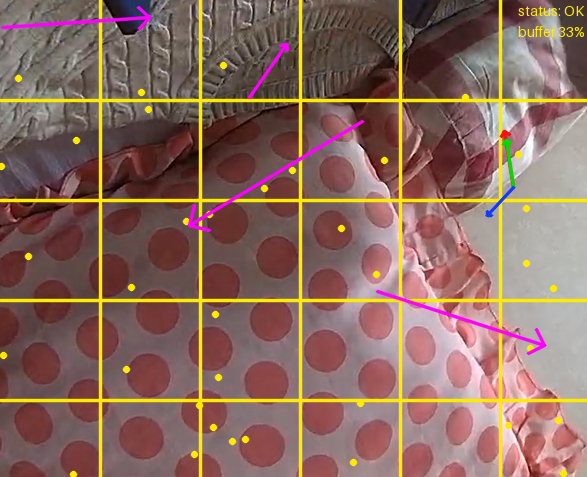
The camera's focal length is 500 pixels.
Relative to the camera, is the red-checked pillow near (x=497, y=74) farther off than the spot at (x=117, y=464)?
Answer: yes
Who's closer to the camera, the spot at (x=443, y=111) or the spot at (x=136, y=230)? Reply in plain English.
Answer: That's the spot at (x=136, y=230).
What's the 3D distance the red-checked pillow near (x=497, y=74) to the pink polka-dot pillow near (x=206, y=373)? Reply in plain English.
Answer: ~34.4 cm
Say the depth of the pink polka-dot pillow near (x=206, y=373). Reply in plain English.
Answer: The pink polka-dot pillow near (x=206, y=373) sits about 30.6 cm away.
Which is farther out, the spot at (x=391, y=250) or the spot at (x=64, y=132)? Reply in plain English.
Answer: The spot at (x=391, y=250) is the more distant one.
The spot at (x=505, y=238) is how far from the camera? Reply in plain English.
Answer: 51.7 cm from the camera.
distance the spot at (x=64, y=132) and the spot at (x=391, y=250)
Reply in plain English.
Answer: Looks like 24.2 cm.
